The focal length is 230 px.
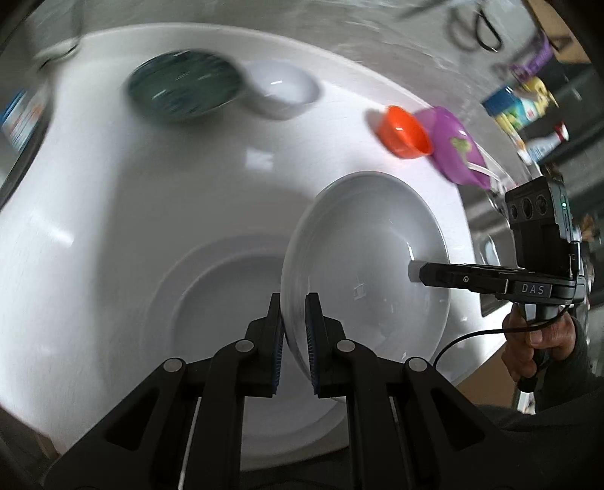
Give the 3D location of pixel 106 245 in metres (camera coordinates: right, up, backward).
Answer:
(-0.183, 0.002, -0.169)

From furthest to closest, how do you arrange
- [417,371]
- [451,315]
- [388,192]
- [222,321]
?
[451,315], [222,321], [388,192], [417,371]

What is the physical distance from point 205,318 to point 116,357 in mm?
101

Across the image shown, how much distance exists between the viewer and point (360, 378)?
6.0cm

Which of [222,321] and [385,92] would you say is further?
[385,92]

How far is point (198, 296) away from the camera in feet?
0.619

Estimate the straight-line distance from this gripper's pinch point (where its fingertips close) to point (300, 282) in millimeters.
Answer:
18

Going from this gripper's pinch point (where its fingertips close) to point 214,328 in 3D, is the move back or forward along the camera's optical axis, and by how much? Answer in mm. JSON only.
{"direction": "forward", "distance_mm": 56}

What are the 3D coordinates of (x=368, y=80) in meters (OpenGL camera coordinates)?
(0.133, 0.316, -0.344)

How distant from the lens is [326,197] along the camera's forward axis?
12.7 centimetres

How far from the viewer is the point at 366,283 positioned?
0.499ft

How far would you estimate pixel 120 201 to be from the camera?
0.184 metres

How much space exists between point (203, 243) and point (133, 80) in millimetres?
258

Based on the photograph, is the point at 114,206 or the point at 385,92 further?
the point at 385,92

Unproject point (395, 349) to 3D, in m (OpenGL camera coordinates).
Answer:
(0.072, -0.074, -0.150)

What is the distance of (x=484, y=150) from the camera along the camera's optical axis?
52.3cm

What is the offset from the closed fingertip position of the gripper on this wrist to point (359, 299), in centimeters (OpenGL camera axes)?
(4.1, 0.1, -1.8)

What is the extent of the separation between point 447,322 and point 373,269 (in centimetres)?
26.4

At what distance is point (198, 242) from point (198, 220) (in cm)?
2.3

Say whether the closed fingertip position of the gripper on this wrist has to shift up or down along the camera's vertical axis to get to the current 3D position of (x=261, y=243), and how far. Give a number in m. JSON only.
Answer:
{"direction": "up", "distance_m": 0.039}

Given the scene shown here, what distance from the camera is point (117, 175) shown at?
0.186m

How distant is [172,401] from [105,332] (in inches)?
6.83

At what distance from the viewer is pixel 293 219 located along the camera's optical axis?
0.826 ft

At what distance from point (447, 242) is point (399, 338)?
29.4cm

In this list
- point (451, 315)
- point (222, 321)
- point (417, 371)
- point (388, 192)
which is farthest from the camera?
point (451, 315)

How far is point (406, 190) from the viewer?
15.3 cm
